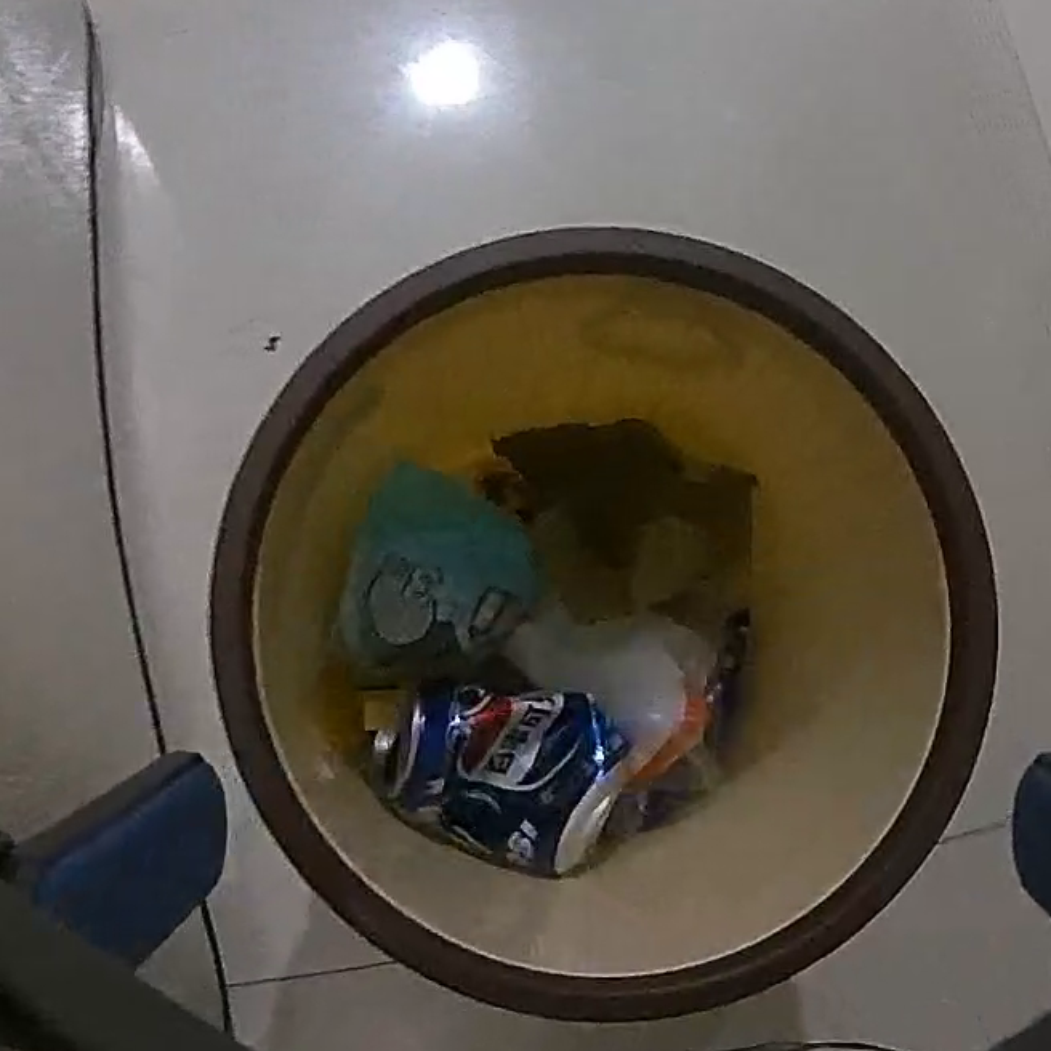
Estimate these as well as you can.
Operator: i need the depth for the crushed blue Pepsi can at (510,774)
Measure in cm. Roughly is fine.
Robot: Approx. 51 cm
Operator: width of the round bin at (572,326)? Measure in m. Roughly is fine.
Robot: Approx. 0.25 m
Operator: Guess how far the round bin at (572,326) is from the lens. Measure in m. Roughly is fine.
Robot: Approx. 0.42 m
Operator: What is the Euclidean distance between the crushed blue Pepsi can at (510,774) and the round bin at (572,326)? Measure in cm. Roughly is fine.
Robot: Approx. 20 cm
